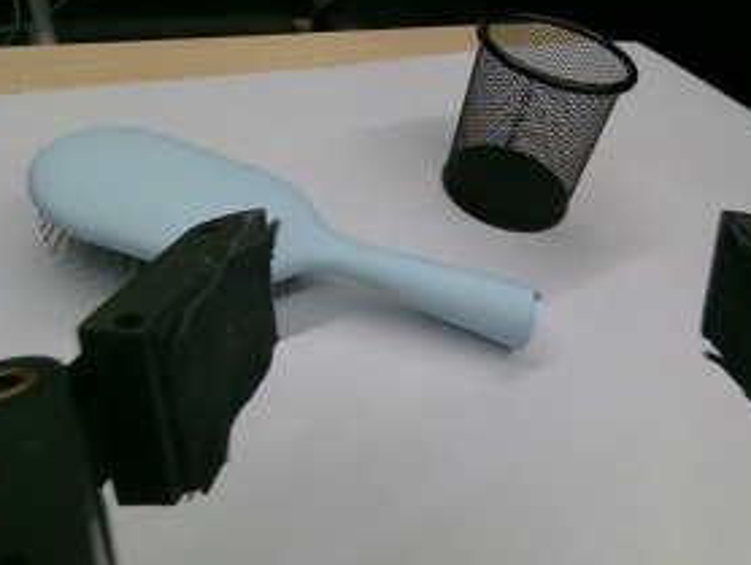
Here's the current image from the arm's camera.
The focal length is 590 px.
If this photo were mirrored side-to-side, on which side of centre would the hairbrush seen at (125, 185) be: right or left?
right
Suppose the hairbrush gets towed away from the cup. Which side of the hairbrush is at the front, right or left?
left
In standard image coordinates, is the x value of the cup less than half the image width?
no
